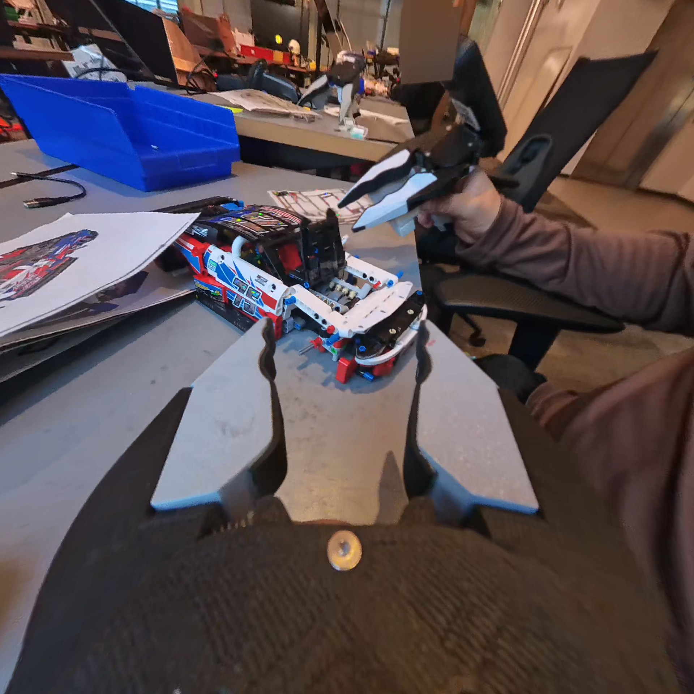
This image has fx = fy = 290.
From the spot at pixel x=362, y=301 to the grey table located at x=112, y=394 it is 19.0 centimetres.
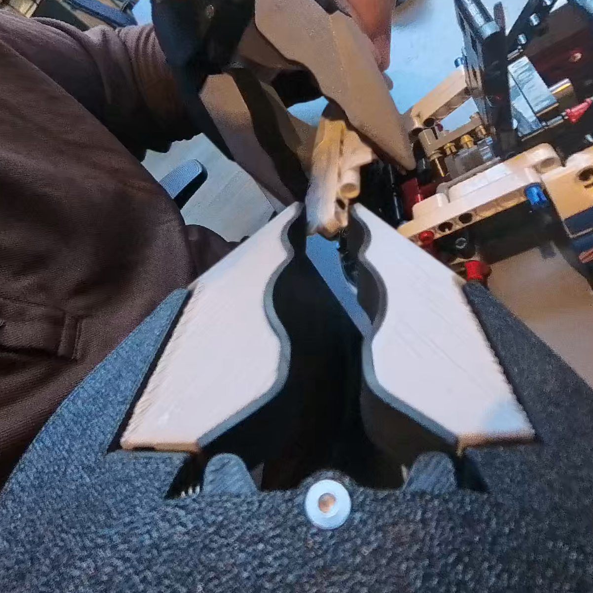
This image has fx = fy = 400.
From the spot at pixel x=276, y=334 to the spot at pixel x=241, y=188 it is 187.3 centimetres.
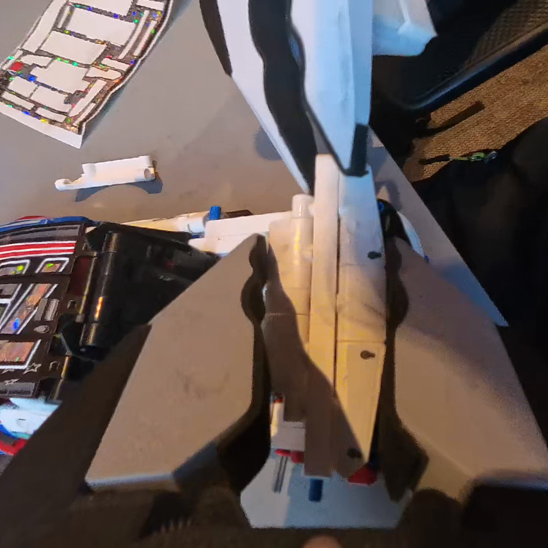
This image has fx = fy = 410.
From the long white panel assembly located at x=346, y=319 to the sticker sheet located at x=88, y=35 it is 38.2 centimetres.
